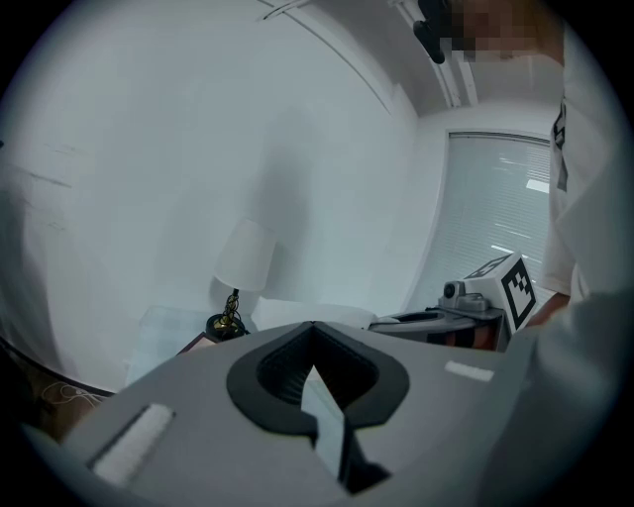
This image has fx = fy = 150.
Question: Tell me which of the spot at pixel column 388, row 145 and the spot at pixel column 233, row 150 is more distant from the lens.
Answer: The spot at pixel column 388, row 145.

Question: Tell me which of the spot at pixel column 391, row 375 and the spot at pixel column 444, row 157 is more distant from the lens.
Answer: The spot at pixel column 444, row 157.

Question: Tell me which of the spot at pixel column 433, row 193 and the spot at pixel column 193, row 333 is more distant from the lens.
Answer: The spot at pixel column 433, row 193.

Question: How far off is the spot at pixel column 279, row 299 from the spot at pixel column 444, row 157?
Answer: 146.3 cm.

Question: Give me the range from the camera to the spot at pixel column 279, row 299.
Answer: 62.7 cm.

